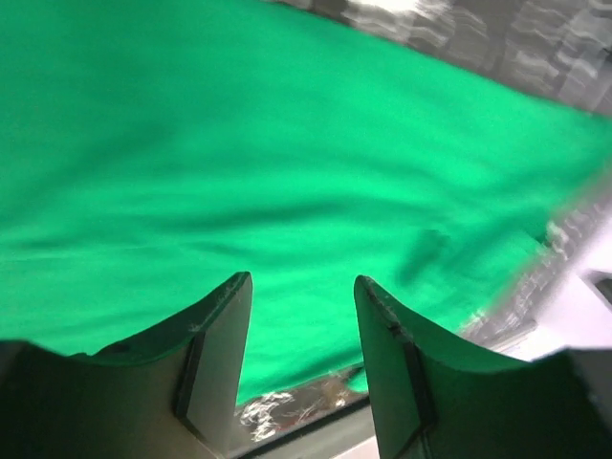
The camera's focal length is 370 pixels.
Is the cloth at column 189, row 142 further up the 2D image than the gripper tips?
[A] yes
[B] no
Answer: A
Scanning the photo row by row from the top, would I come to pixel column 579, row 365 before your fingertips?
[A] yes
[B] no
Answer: B
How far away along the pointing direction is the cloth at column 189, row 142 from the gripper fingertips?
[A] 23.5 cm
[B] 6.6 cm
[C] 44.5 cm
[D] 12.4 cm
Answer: B
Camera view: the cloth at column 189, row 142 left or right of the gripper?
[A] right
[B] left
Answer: B
